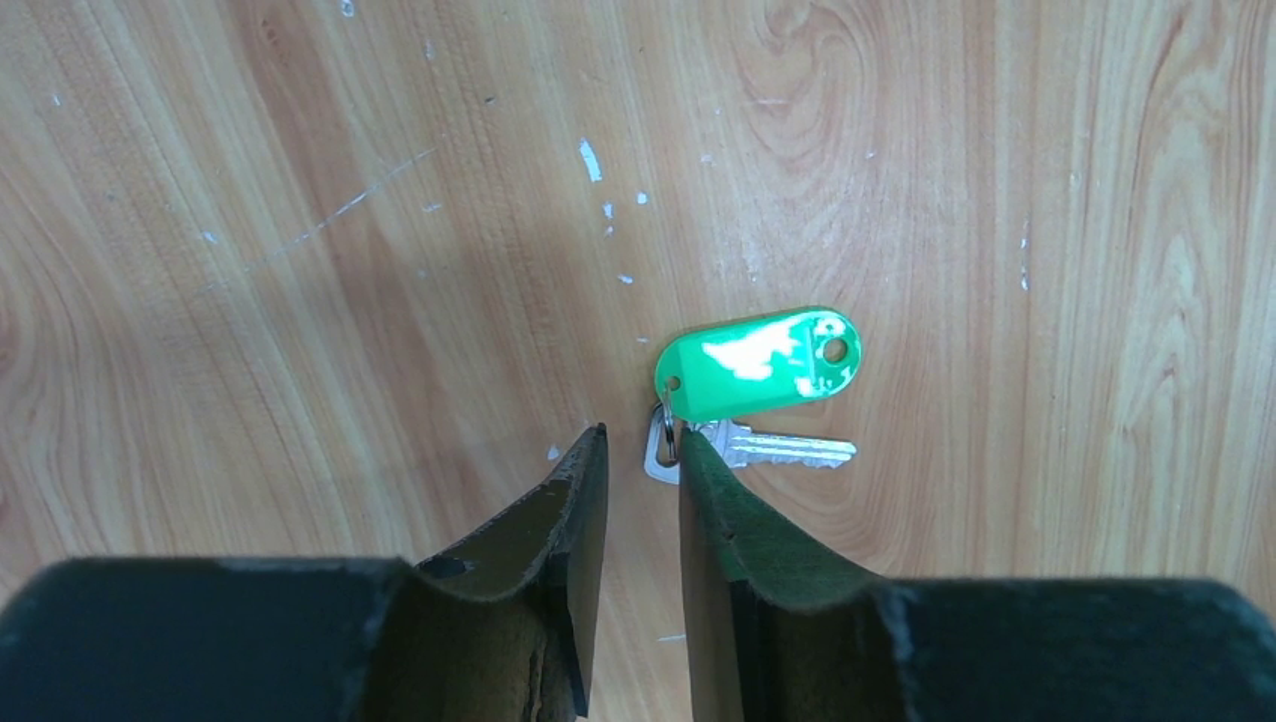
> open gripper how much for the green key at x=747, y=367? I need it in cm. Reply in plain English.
About 2.3 centimeters across.
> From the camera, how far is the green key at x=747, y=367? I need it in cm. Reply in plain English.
Roughly 15.3 centimeters.
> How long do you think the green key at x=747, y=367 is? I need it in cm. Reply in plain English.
I'd put the green key at x=747, y=367 at 5.0 centimeters.
